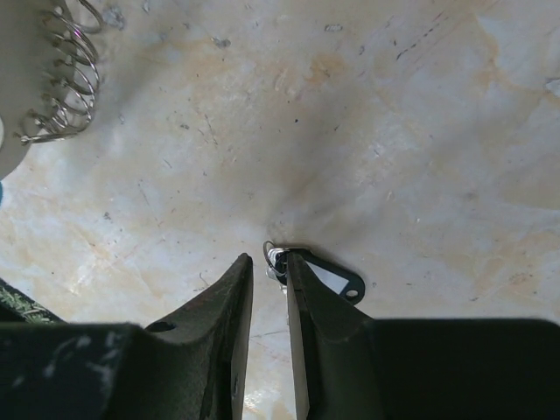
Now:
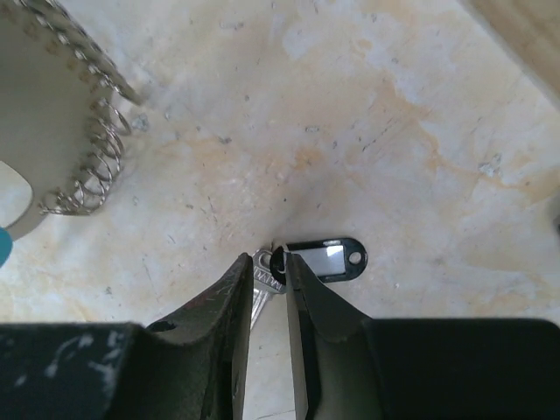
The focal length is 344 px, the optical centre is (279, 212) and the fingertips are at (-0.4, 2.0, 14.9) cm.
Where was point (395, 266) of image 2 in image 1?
[420, 199]
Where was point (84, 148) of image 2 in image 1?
[47, 55]
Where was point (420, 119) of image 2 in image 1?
[479, 14]
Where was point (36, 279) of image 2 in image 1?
[30, 202]
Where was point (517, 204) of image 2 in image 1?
out of view
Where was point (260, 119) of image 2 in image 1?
[266, 13]
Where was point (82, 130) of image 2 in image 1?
[36, 30]
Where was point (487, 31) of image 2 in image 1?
out of view
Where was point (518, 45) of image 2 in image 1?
out of view
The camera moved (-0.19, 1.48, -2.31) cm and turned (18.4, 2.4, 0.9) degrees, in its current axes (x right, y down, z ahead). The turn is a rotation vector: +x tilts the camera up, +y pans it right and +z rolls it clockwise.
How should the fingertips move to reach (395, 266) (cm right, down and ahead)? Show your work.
Match in image 1: (420, 199)
Lens distortion: small
Without the rotation = (420, 199) rotated by (-18.4, -2.4, -0.9) degrees = (409, 309)
Disparity in y = 309 − 266 = 43 px
Pixels from centre = 309 − 212 = 97 px
Depth = (focal length × move down − pixels from centre × move ahead) / disparity = (344 × 1.48 − 97 × (-2.31)) / 43 = (509.12 − (-224.07)) / 43 = 733.19 / 43 = 17.1 cm
Right of the camera = (x − centre x) × depth / focal length = (395 − 279) × 17.1 / 344 = 5.8 cm
Down from the camera = (y − centre y) × depth / focal length = (266 − 212) × 17.1 / 344 = 2.7 cm
Offset = (right, down, depth) − fingertips = (5.8, 2.7, 17.1) − (-0.4, 2.0, 14.9) = (6.2, 0.7, 2.2) cm
If I closed now, would that point be between the fingertips? no
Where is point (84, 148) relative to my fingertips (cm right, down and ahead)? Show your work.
Match in image 1: (47, 55)
Lens distortion: small
Without the rotation = (47, 55) rotated by (-18.4, -2.4, -0.9) degrees = (45, 176)
Disparity in x = 45 − 84 = -39 px
Pixels from centre = 45 − 279 = -234 px
Depth = (focal length × move right − pixels from centre × move ahead) / disparity = (344 × (-0.19) − (-234) × (-2.31)) / (-39) = (-65.36 − 540.54) / (-39) = -605.9 / (-39) = 15.5 cm
Right of the camera = (x − centre x) × depth / focal length = (84 − 279) × 15.5 / 344 = -8.8 cm
Down from the camera = (y − centre y) × depth / focal length = (148 − 212) × 15.5 / 344 = -2.9 cm
Offset = (right, down, depth) − fingertips = (-8.8, -2.9, 15.5) − (-0.4, 2.0, 14.9) = (-8.4, -4.9, 0.6) cm
If I closed now, would that point be between the fingertips? no
